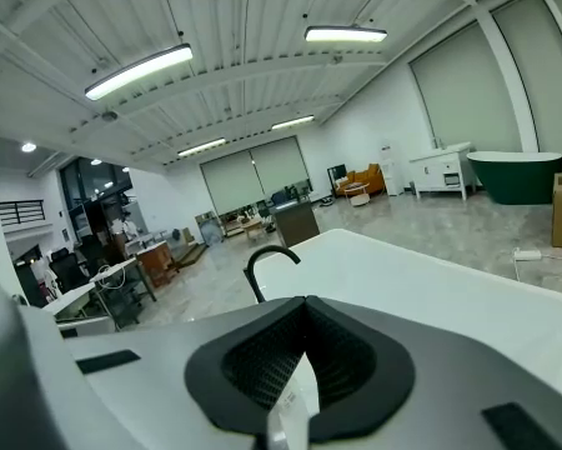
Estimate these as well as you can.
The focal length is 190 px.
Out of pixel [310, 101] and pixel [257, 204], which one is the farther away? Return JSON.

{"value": "pixel [257, 204]"}

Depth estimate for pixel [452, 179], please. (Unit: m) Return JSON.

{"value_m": 2.13}

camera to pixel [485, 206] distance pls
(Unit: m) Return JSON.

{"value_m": 1.59}

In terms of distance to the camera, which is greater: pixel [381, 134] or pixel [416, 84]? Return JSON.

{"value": "pixel [381, 134]"}

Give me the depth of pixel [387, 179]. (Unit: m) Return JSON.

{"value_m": 3.84}

